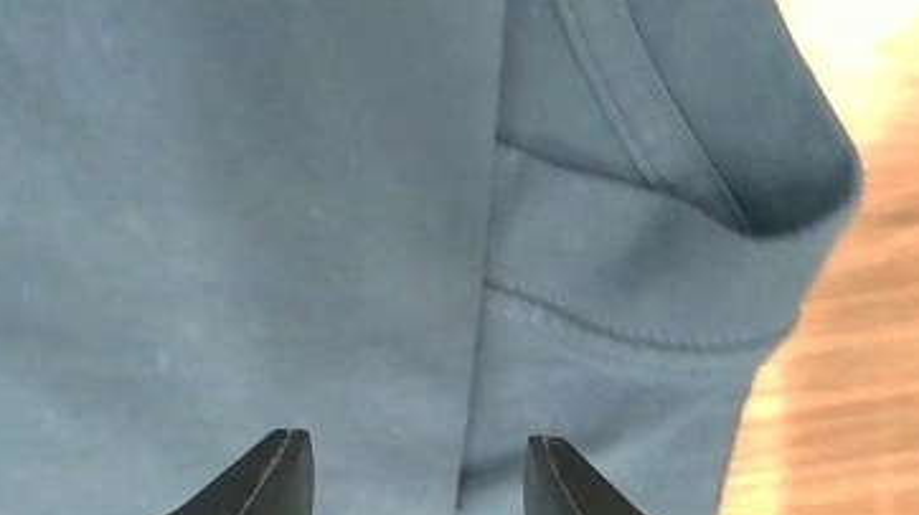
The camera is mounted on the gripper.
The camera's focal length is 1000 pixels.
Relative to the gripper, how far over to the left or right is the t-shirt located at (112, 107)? left: 5.3 cm
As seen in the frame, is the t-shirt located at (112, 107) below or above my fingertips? above
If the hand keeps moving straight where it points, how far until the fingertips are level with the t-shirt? ~6.1 cm
